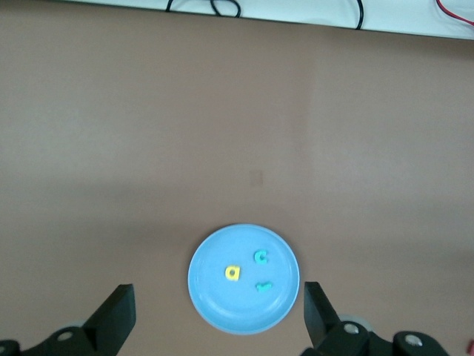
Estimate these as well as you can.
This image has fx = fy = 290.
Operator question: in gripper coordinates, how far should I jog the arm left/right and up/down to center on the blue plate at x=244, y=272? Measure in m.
Right 0.020 metres, down 0.137 metres.
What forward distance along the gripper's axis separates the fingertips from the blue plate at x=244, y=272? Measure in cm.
35.3 centimetres.
